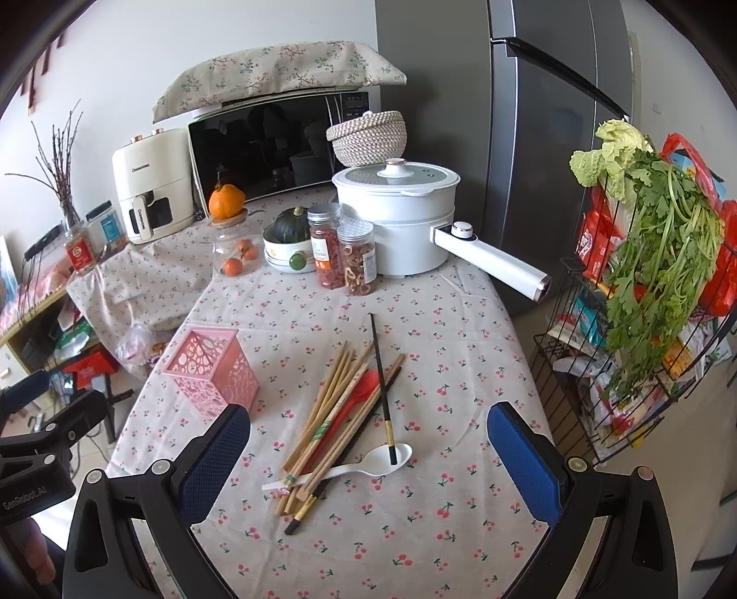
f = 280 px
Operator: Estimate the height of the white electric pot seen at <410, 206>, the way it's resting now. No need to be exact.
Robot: 19 cm
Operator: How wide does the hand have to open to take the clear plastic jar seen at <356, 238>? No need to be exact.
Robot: 6 cm
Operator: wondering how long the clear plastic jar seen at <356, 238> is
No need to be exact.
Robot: 13 cm
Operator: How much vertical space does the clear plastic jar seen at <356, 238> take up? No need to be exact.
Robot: 12 cm
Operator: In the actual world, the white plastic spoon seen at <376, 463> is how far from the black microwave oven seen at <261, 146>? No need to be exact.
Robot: 67 cm
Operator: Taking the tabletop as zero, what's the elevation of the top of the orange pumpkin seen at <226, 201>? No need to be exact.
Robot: 20 cm
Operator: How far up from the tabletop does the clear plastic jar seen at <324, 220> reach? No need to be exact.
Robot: 15 cm
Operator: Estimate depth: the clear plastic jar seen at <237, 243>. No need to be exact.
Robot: 55 cm
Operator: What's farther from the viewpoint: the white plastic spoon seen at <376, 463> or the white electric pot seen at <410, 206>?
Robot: the white electric pot
